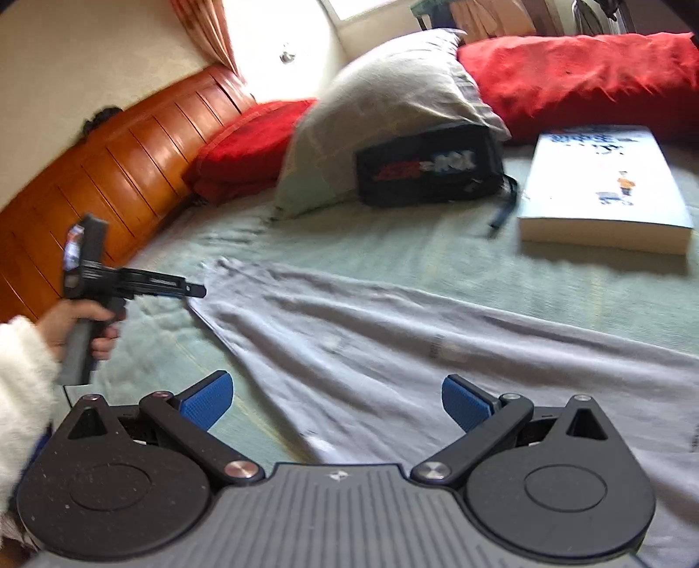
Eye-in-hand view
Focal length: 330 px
The spot at pixel <496, 249> — depth?
(1) 28.0 centimeters
(2) 13.4 centimeters
1

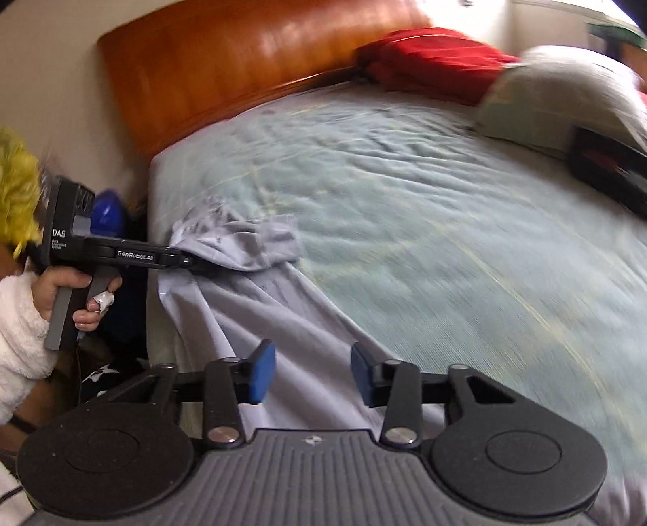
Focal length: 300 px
The spot at pixel <287, 120> — depth?
(1) 73.0 centimeters
(2) 133.5 centimeters
1

